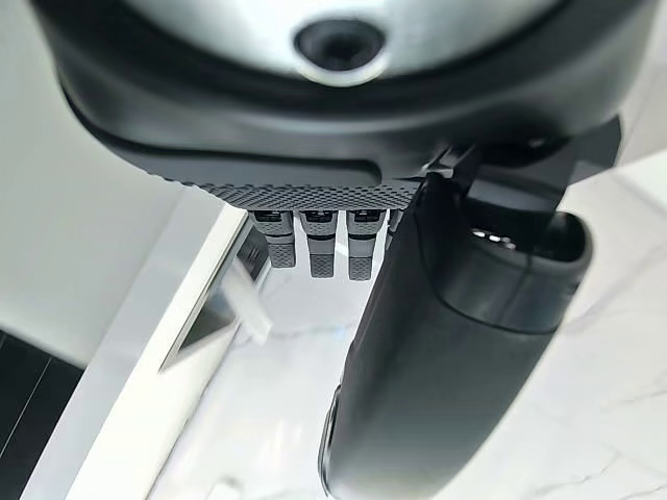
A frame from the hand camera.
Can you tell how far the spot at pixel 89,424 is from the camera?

About 29.6 cm.

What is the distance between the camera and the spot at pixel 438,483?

About 8.2 cm.

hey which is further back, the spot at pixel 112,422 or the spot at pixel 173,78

The spot at pixel 112,422.

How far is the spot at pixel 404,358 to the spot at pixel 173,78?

About 6.5 cm.

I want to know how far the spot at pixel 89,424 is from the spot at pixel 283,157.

About 37.1 cm.

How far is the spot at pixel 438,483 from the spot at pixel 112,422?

About 36.4 cm.

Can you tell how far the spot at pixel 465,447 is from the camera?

About 7.3 cm.

